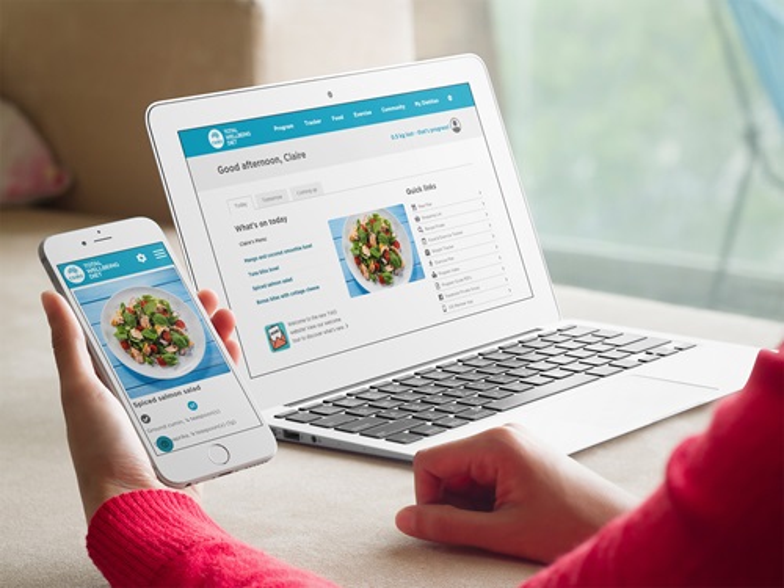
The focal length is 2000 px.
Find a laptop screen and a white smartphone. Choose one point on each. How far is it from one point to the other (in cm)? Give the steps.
Laptop screen: at (355, 228), depth ~ 124.7 cm
White smartphone: at (159, 350), depth ~ 105.3 cm
Gap across the image ~ 12.2 cm
Depth gap = 124.7 - 105.3 = 19.4 cm
Distance = sqrt(gap across the image**2 + depth gap**2) = sqrt(12.2**2 + 19.4**2) = 22.9 cm
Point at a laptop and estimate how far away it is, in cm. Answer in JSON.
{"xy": [402, 267], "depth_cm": 126.3}
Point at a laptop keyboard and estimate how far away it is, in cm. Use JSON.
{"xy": [483, 384], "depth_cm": 119.2}
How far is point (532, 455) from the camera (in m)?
0.98
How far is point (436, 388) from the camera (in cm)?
119.3
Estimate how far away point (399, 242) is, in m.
1.26
